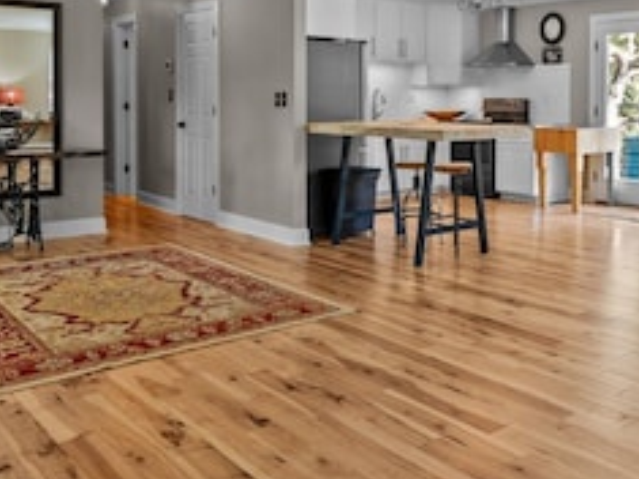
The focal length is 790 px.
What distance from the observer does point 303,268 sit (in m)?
5.57

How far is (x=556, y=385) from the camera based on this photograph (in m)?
3.17

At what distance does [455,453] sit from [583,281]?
2.49m

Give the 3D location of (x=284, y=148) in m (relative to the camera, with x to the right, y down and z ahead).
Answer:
(-0.24, -0.74, 6.52)

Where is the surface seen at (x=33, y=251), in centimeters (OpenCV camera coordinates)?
(-197, 3, 652)

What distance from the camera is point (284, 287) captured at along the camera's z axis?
5.02 metres

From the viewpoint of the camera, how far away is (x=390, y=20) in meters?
8.91

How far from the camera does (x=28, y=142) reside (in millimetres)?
6843

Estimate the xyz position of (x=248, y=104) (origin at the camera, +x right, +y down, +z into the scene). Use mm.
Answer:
(-555, -1156, 6939)

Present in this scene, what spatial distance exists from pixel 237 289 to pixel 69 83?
294cm

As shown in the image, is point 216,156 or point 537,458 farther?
point 216,156

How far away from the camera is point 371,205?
22.1 ft

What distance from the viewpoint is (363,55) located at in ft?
21.8

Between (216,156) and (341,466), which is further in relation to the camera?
(216,156)

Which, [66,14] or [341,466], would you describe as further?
[66,14]

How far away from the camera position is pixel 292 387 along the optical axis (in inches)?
133

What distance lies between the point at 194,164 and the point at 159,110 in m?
0.99

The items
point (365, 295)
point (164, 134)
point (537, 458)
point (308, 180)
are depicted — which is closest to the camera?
point (537, 458)

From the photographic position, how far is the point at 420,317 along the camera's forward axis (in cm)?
424

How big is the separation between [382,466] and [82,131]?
514cm

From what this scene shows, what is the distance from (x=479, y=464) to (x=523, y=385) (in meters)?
0.69

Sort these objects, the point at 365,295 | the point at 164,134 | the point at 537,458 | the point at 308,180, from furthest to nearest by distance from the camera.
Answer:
the point at 164,134 > the point at 308,180 > the point at 365,295 > the point at 537,458

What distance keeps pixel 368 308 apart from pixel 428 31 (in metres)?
5.62
